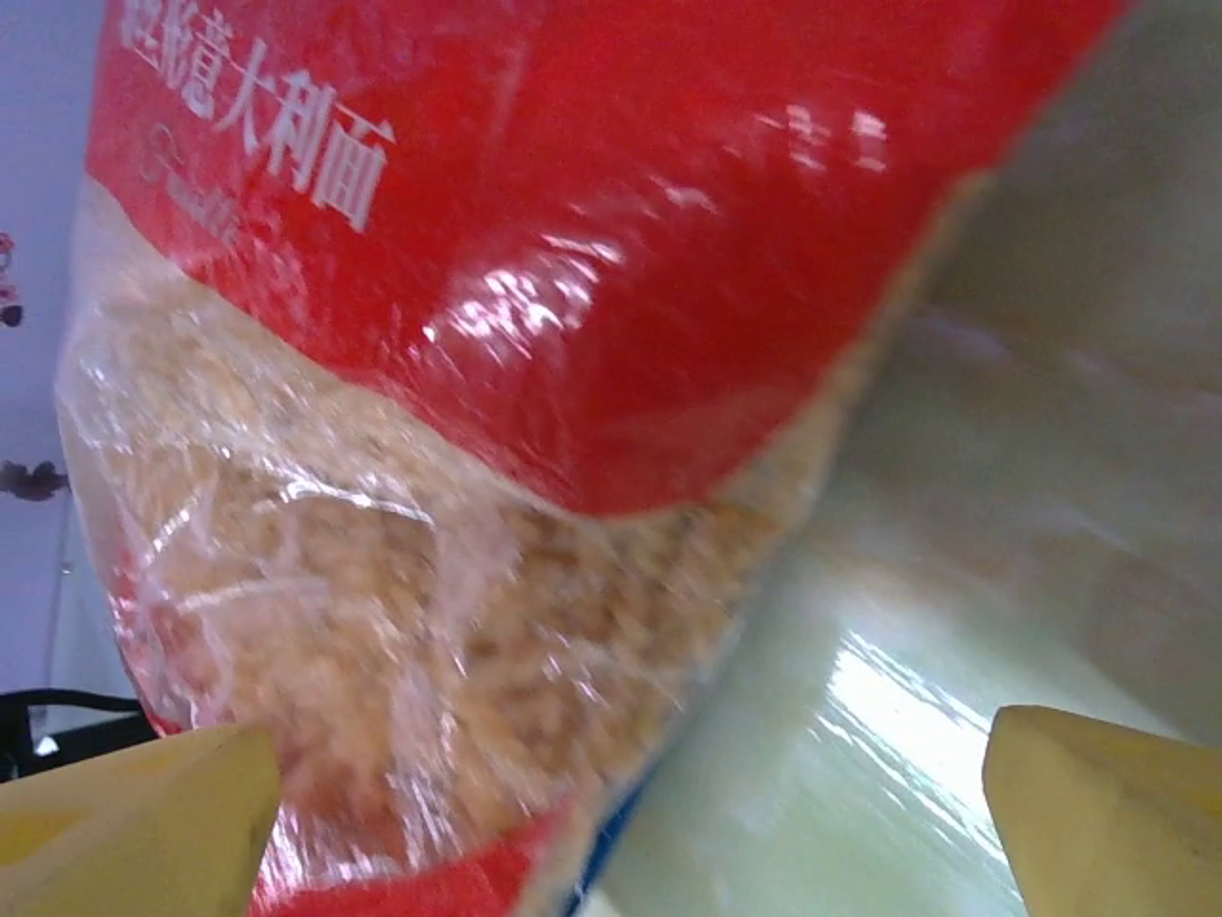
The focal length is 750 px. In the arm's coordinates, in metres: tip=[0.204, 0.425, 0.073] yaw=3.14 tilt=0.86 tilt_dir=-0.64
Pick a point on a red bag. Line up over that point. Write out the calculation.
Red bag: at (485, 310)
Spot straight below the gripper: (845, 665)
Error right in the image ≈ -0.007 m
Error up in the image ≈ 0.055 m
Image right, in the arm's axes = (cos(yaw), sin(yaw)) = (cos(3.14), sin(3.14)) = (-1.000, 0.002)
Image up, in the arm's axes = (-sin(yaw), cos(yaw)) = (-0.002, -1.000)
Move = error right × image right + error up × image up = -0.007 × (-1.000, 0.002) + 0.055 × (-0.002, -1.000) = (0.007, -0.055) m
Target = tip + move = (0.204, 0.425) + (0.007, -0.055) = (0.211, 0.370) m
Length of the move = √(0.007² + (-0.055)²) = 0.055 m
Lined up already (within 0.02 m)? 0.055 ≥ 0.02, so no
